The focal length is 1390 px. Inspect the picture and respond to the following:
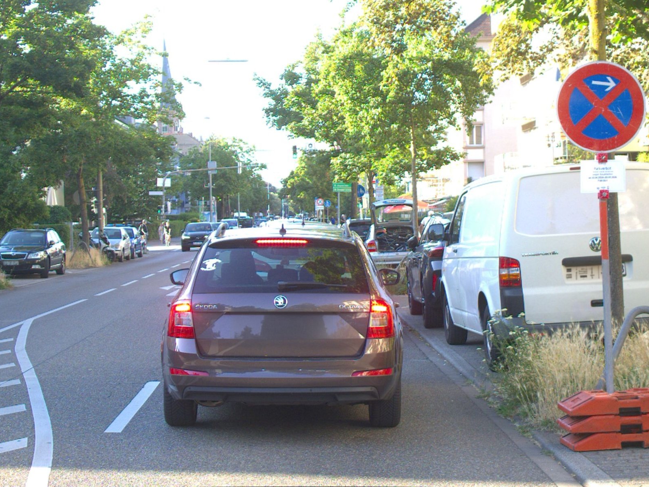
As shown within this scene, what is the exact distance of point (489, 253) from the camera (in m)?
13.9

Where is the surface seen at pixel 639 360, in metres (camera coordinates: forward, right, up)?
(10.16, 2.29, -0.85)

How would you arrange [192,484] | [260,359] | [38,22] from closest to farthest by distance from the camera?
[192,484] < [260,359] < [38,22]

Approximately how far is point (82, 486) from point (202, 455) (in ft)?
4.20

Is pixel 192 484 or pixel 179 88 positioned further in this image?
pixel 179 88

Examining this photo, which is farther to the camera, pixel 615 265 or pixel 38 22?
pixel 38 22

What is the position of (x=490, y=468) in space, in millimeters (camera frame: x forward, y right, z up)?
(8766, 1045, -1408)

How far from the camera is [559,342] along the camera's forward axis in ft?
41.1

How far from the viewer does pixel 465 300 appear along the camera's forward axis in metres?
15.7

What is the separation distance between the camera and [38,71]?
3185cm

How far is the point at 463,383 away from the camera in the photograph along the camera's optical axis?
1341 cm

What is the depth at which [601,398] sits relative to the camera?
32.5ft

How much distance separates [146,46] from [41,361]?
36084 mm

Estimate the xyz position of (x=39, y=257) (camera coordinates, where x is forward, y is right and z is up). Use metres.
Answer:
(40.93, -8.42, -0.41)

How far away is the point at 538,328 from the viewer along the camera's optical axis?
42.0ft

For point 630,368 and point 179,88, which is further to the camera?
point 179,88

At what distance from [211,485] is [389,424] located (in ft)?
6.66

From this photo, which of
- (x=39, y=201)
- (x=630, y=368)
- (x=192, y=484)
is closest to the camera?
(x=192, y=484)

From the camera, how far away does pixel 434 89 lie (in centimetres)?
2960

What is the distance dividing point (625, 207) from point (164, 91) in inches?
1600

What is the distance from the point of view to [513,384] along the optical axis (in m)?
11.1

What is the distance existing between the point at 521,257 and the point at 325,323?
4.14 m

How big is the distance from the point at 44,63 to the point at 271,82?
28.9 meters
